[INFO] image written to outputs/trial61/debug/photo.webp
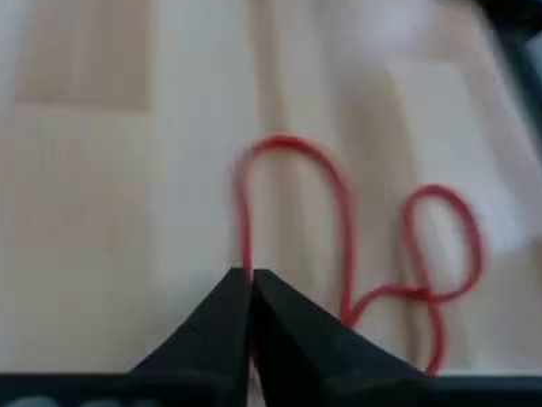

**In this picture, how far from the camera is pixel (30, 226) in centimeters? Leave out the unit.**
9

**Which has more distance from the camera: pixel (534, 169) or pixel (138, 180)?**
pixel (534, 169)

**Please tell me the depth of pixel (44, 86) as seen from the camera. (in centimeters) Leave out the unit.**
11

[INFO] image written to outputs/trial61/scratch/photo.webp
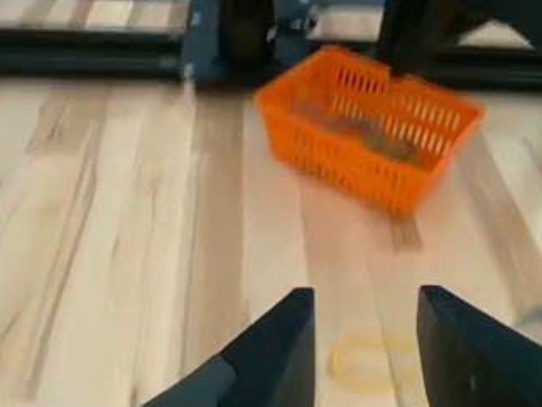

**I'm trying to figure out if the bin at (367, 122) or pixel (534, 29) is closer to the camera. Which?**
pixel (534, 29)

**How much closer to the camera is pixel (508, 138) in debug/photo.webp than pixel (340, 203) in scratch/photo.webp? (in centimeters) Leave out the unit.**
27

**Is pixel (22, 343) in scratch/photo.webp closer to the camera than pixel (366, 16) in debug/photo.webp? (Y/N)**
N.

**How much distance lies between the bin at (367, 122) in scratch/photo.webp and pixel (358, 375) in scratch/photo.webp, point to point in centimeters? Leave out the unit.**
25

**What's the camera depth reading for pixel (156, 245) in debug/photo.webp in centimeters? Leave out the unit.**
10

